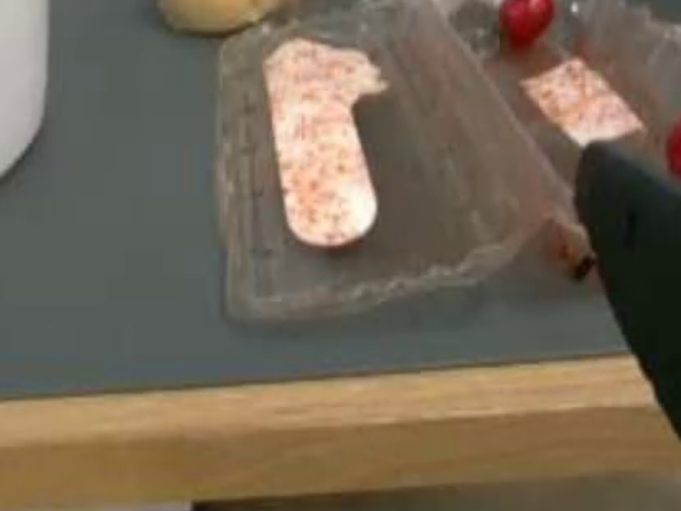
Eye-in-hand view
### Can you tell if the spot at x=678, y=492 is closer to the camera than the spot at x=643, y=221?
no

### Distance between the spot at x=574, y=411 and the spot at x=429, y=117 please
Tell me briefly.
Approximately 15 centimetres.

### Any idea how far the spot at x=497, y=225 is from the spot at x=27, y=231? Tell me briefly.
Roughly 19 centimetres in a straight line.

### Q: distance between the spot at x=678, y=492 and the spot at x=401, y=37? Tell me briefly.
Looks like 108 centimetres.

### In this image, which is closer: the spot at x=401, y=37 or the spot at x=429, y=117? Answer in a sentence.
The closer one is the spot at x=429, y=117.

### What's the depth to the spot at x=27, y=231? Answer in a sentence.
The spot at x=27, y=231 sits about 32 centimetres away.

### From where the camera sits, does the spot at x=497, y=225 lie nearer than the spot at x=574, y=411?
no

